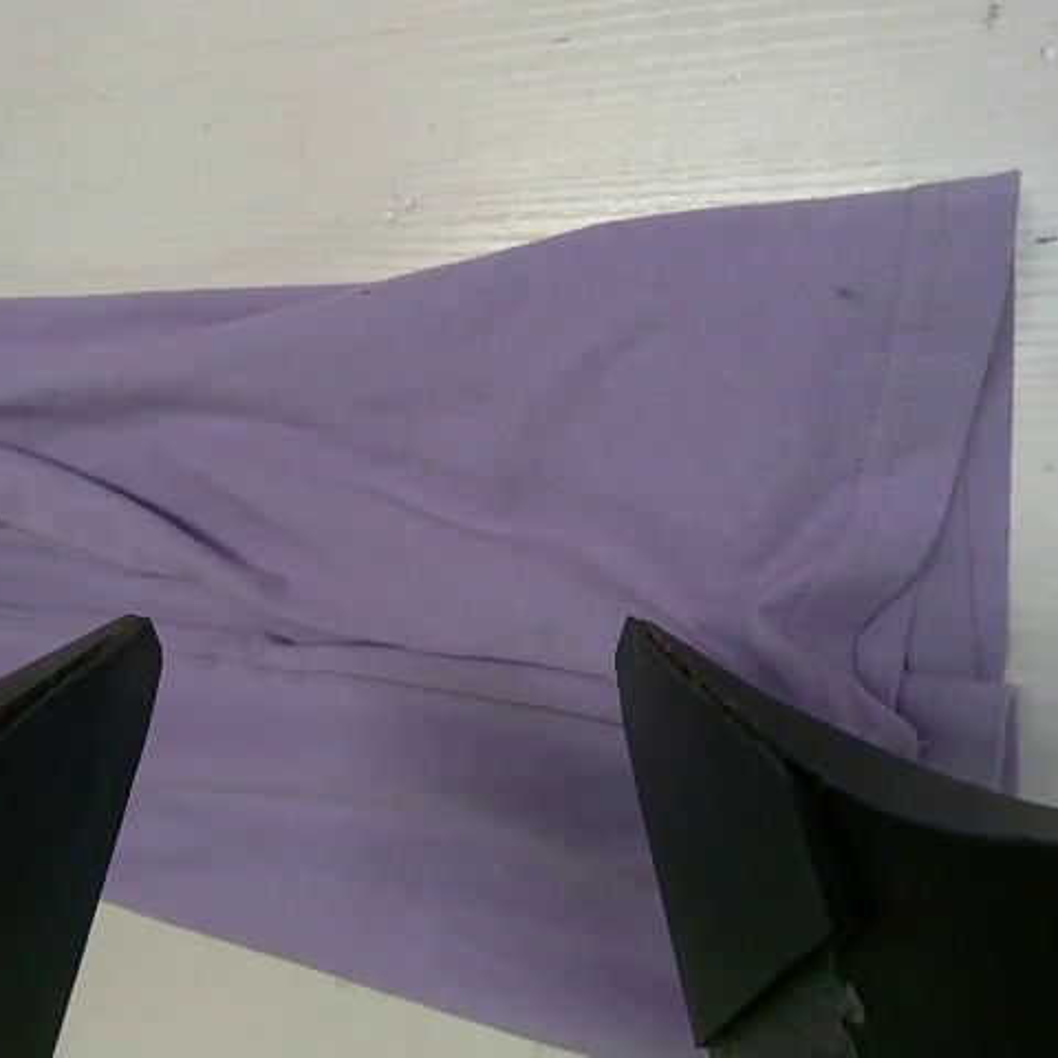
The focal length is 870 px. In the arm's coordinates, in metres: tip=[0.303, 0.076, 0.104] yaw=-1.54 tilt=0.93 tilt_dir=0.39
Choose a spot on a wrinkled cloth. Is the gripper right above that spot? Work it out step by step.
Wrinkled cloth: pixel (391, 505)
Spot straight below the gripper: (546, 593)
Error right in the picture ~ -0.046 m
Error up in the picture ~ 0.023 m
Picture right, in the arm's axes = (cos(yaw), sin(yaw)) = (cos(-1.54), sin(-1.54)) = (0.031, -1.000)
Picture up, in the arm's axes = (-sin(yaw), cos(yaw)) = (1.000, 0.031)
Move = error right * picture right + error up * picture up = -0.046 * (0.031, -1.000) + 0.023 * (1.000, 0.031) = (0.022, 0.047) m
Target = tip + move = (0.303, 0.076) + (0.022, 0.047) = (0.325, 0.123) m
Distance to move = sqrt(0.022**2 + 0.047**2) = 0.052 m
Lined up (within 0.02 m)? 0.052 >= 0.02, so no
